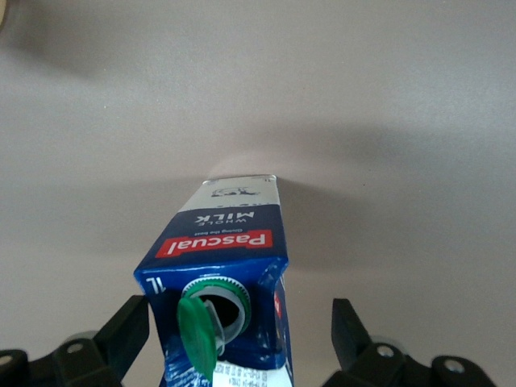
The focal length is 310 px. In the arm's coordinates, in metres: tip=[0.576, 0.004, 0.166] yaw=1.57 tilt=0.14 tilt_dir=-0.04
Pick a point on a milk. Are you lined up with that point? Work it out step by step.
Milk: at (226, 242)
Where the gripper would land: (240, 315)
Error right in the picture: about -0.007 m
Error up in the picture: about 0.039 m
Picture right, in the arm's axes = (cos(yaw), sin(yaw)) = (cos(1.57), sin(1.57)) = (0.001, 1.000)
Picture up, in the arm's axes = (-sin(yaw), cos(yaw)) = (-1.000, 0.001)
Move = error right * picture right + error up * picture up = -0.007 * (0.001, 1.000) + 0.039 * (-1.000, 0.001) = (-0.039, -0.007) m
Goal = tip + move = (0.576, 0.004) + (-0.039, -0.007) = (0.537, -0.003) m
Distance to move = sqrt((-0.039)^2 + (-0.007)^2) = 0.040 m
Lined up (within 0.02 m)? 0.040 >= 0.02, so no
